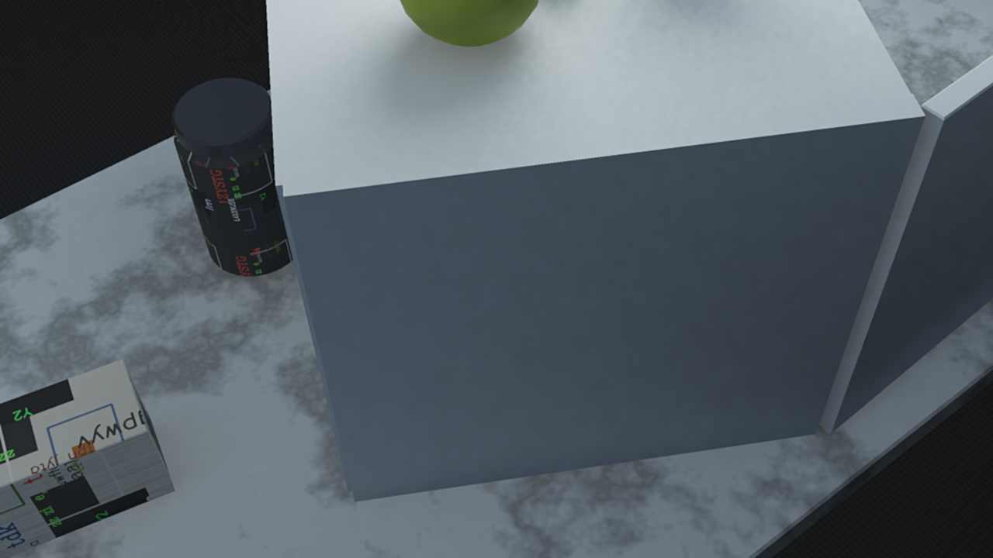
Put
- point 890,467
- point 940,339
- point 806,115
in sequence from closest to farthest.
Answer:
1. point 806,115
2. point 940,339
3. point 890,467

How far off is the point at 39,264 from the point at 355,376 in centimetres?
37.2

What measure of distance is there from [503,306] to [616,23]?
16.3cm

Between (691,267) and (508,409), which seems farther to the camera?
(508,409)

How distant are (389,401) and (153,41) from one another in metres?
2.077

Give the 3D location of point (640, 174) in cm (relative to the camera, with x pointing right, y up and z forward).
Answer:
(7.0, 5.1, 58.1)

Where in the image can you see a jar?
(233, 173)

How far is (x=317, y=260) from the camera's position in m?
0.593

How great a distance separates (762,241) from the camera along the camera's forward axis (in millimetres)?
636

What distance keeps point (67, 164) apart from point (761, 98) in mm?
1999

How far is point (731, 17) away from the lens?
63.3 centimetres

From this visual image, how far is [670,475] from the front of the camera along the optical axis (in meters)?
0.786

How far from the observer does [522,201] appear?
0.583 metres

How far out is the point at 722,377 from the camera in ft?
2.403

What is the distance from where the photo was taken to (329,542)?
760 mm

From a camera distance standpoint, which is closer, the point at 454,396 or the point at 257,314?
the point at 454,396

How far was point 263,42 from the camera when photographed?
8.397ft

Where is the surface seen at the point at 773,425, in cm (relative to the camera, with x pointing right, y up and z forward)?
(18.3, -9.7, 78.7)
